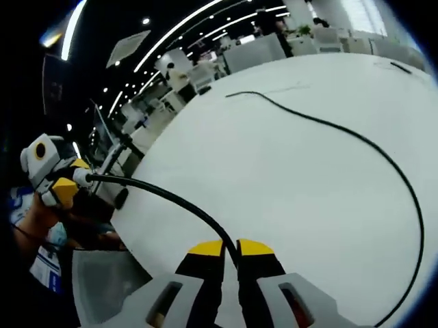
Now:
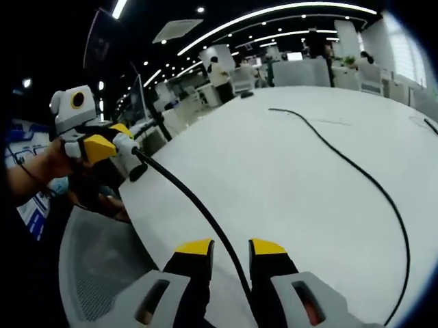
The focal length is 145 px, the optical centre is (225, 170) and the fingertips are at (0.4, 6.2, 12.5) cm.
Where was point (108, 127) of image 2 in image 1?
[69, 166]
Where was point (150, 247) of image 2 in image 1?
[149, 267]
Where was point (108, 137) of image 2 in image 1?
[69, 176]
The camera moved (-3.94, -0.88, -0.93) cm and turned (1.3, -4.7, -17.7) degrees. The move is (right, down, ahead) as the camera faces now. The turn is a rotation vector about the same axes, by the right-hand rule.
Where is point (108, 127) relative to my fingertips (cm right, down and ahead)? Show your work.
In image 1: (69, 166)
Lens distortion: too large to triangulate
Estimated depth: about 14.6 cm
Right of the camera: about -16.2 cm
Down from the camera: about -5.9 cm
Offset = (right, down, depth) - fingertips = (-16.2, -5.9, 14.6) - (0.4, 6.2, 12.5) = (-16.6, -12.1, 2.1) cm
Is that point where the fingertips would close? no
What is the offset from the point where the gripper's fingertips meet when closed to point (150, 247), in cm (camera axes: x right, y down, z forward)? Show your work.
In image 1: (149, 267)
Lens distortion: too large to triangulate
Estimated depth: about 24.1 cm
Right of the camera: about -15.4 cm
Down from the camera: about 16.0 cm
Offset = (right, down, depth) - fingertips = (-15.4, 16.0, 24.1) - (0.4, 6.2, 12.5) = (-15.8, 9.8, 11.6) cm
Is that point where the fingertips would close? no
